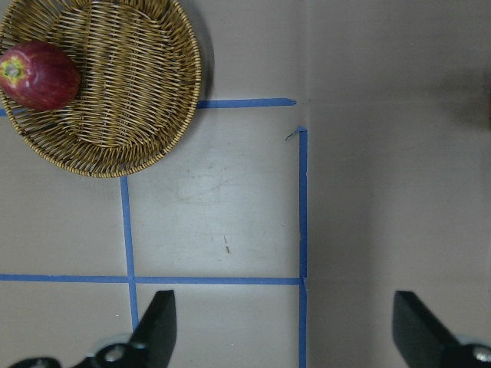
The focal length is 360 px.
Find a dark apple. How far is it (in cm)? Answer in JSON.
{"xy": [40, 77], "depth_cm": 38.5}
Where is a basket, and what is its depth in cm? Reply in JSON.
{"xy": [133, 50], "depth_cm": 43.9}
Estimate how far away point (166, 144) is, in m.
0.43
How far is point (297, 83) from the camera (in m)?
0.43
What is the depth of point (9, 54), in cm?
37.5
